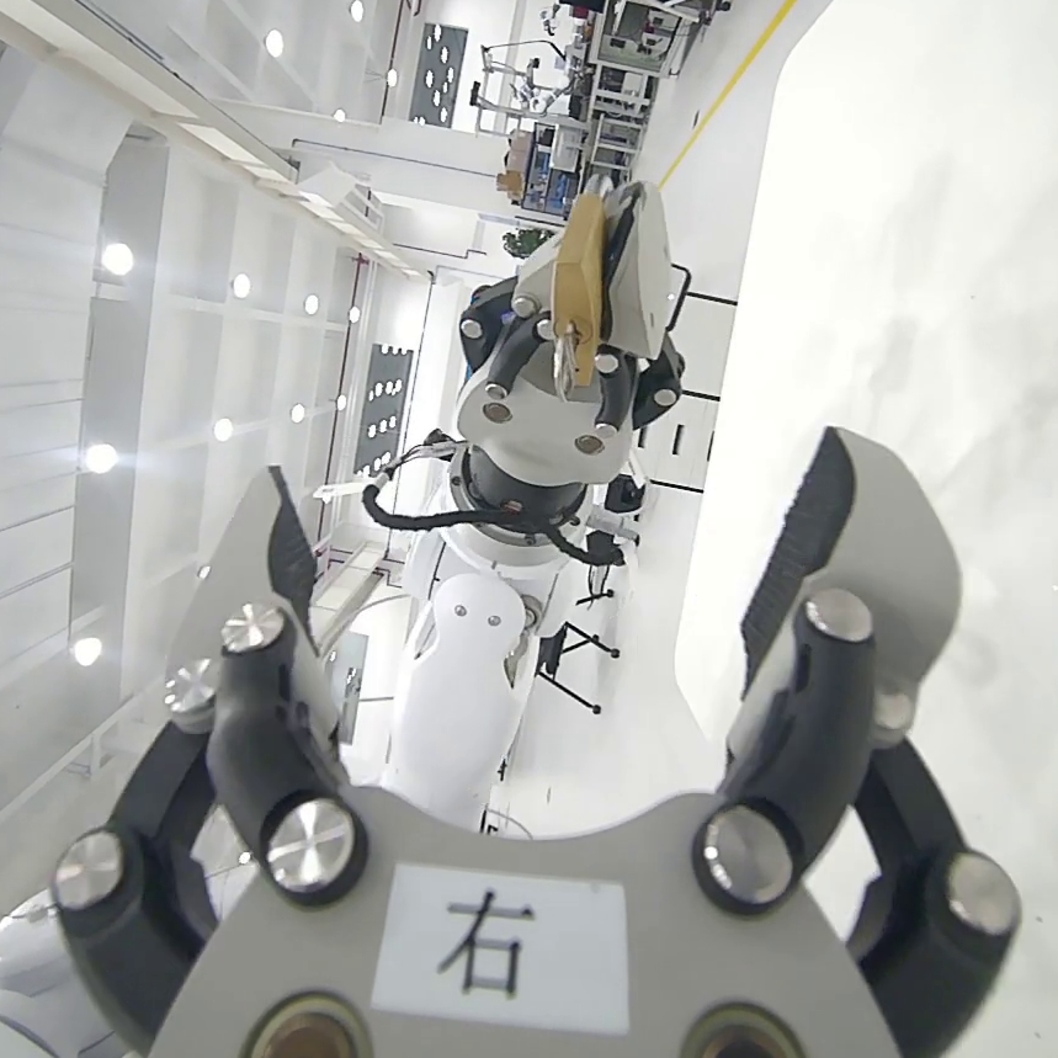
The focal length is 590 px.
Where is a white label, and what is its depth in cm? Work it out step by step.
Location: (476, 945)
Endpoints: (384, 937), (628, 960)
Size in pixels = sqrt((628 - 384)^2 + (960 - 937)^2) = 245 px
Actual size ≈ 2.7 cm
Depth = focal length * actual size / size in pixels = 590 * 2.7 / 245 = 6.5 cm
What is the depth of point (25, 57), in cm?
322.7
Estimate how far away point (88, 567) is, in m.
4.703
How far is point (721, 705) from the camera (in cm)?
51.7
